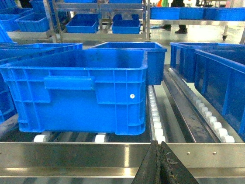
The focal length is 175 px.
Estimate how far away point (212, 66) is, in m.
0.602
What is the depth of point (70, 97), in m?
0.386
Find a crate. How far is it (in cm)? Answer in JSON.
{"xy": [81, 89], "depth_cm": 36.0}
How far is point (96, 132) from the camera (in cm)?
43.2
